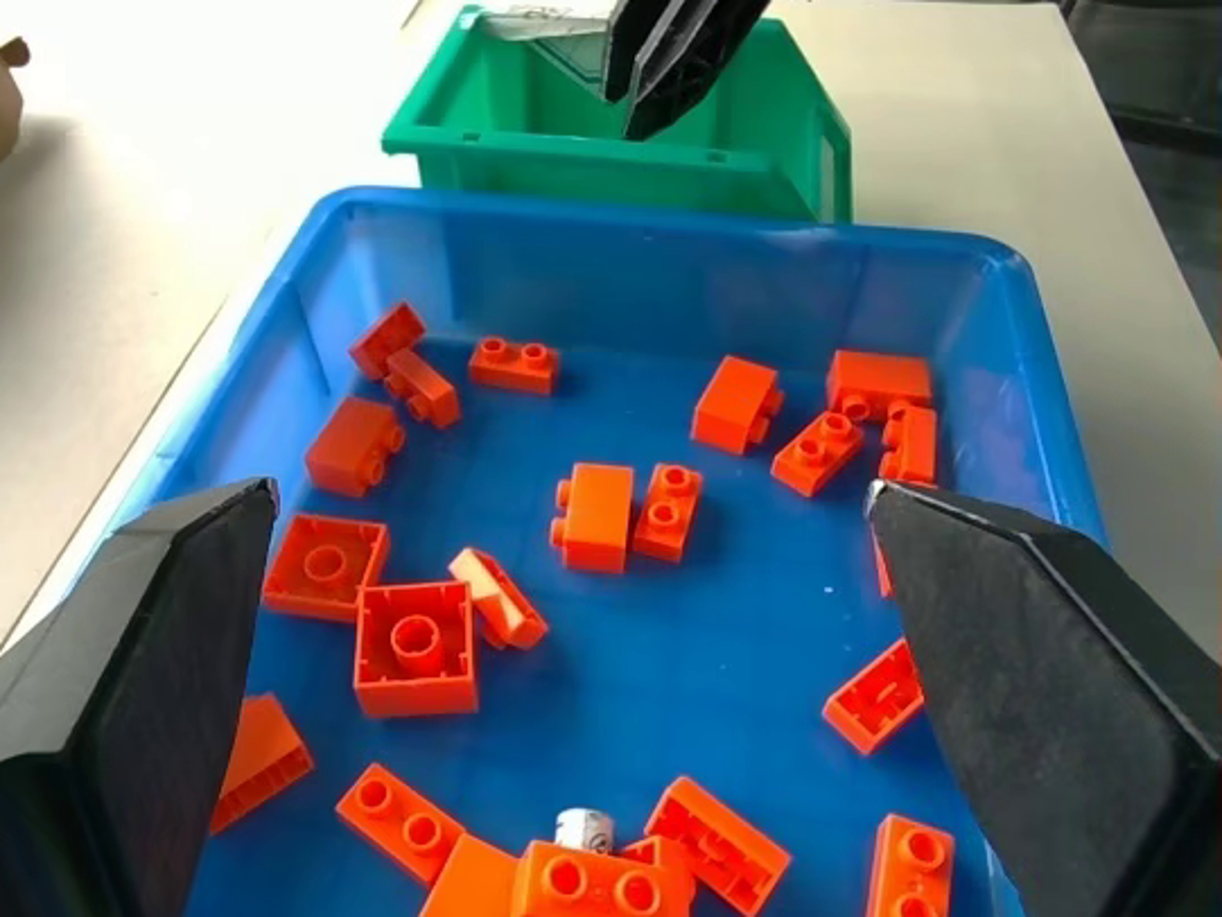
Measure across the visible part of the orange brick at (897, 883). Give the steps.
Physical size ≈ 1.6 cm
Endpoints: (870, 880), (948, 890)
Size in the image = √((948 − 870)² + (890 − 880)²) = 79 px
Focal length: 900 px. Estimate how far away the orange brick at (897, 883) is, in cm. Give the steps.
Depth = focal length × physical size ÷ size in the image = 900 × 1.6 ÷ 79 = 18.2 cm
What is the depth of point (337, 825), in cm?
21.7
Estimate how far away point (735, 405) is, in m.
0.284
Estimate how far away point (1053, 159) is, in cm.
41.5
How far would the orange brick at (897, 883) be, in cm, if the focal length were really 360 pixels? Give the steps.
Depth = focal length × physical size ÷ size in the image = 360 × 1.6 ÷ 79 = 7.3 cm
